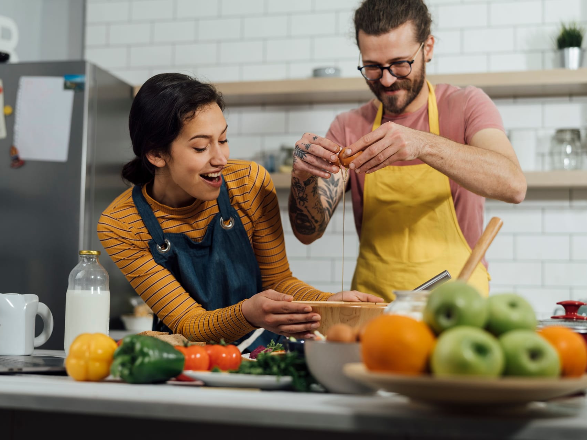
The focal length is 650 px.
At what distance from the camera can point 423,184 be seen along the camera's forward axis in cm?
206

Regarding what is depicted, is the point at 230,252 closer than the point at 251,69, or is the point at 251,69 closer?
the point at 230,252

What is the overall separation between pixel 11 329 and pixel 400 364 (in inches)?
39.8

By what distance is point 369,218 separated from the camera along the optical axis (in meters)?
2.13

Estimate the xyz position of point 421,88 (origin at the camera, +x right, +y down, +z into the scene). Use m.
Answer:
(0.40, -0.41, 2.07)

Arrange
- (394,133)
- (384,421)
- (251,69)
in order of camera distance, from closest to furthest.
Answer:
(384,421) → (394,133) → (251,69)

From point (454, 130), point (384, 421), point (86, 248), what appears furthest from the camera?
point (86, 248)

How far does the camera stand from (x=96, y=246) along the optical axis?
3.11 m

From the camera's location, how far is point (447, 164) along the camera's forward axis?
176cm

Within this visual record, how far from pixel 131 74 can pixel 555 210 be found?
239 cm

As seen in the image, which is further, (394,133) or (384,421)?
(394,133)

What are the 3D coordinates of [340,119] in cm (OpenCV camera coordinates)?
(16, -35, 227)

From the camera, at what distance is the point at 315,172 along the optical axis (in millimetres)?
1786

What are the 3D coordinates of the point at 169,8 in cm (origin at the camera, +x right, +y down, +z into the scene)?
(-70, -120, 371)

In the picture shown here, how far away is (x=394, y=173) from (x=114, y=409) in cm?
142

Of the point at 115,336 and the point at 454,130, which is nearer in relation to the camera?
the point at 454,130

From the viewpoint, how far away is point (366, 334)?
82cm

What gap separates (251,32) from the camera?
3599 millimetres

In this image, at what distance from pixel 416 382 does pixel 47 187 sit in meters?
2.66

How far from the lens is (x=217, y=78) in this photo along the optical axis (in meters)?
3.61

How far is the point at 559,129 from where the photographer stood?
3097 millimetres

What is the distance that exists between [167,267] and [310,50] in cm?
210

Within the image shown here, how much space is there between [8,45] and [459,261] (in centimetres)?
268
